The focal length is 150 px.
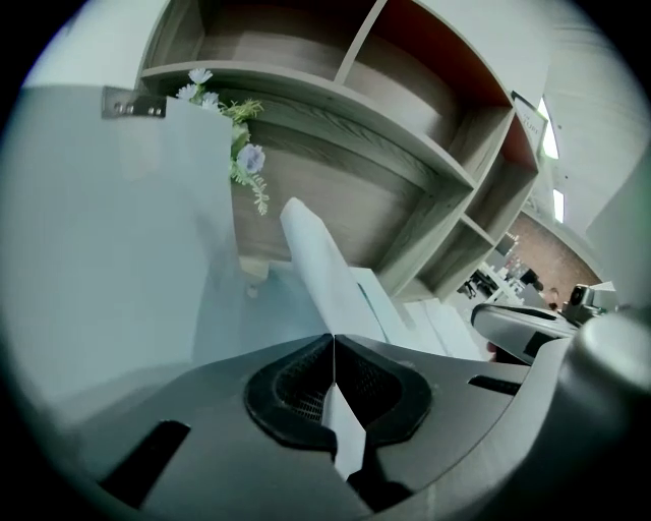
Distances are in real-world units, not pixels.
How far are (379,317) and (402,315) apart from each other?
0.153 meters

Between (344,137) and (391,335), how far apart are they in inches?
14.82

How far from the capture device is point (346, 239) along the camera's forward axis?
426 mm

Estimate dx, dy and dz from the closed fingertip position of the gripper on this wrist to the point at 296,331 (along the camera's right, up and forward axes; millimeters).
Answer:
(-64, -68, 132)

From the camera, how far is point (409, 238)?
1.272 feet

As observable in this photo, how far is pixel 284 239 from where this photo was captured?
0.399 metres

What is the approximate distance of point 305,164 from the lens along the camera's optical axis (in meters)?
0.291

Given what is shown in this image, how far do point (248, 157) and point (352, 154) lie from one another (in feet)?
0.687

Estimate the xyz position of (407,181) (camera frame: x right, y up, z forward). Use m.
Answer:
(0.191, 0.193, 0.332)

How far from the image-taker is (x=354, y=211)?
37.5 centimetres

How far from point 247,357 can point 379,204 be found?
0.396 metres

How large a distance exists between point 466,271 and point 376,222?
1.187 feet

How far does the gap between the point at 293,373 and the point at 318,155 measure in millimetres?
349

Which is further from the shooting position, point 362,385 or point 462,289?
point 462,289

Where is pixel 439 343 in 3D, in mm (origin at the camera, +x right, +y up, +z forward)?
(293, -224, 328)

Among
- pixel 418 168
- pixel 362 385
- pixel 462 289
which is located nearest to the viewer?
pixel 362 385

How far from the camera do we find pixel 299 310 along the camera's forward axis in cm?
27.3

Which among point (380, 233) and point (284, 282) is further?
point (380, 233)

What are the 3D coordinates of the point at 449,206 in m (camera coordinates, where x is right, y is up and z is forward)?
(0.263, 0.118, 0.279)

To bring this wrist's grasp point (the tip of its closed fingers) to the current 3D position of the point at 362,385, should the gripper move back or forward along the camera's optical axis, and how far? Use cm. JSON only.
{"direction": "back", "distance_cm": 3.6}

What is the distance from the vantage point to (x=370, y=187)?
339mm

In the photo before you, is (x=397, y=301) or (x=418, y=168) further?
(x=397, y=301)

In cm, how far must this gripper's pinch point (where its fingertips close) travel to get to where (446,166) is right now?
31.9

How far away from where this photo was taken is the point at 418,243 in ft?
1.161

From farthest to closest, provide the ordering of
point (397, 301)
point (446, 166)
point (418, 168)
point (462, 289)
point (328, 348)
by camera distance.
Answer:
1. point (462, 289)
2. point (397, 301)
3. point (418, 168)
4. point (446, 166)
5. point (328, 348)

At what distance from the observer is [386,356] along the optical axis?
0.230ft

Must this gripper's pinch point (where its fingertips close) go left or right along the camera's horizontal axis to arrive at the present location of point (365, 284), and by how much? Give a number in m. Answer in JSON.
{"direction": "right", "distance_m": 0.069}
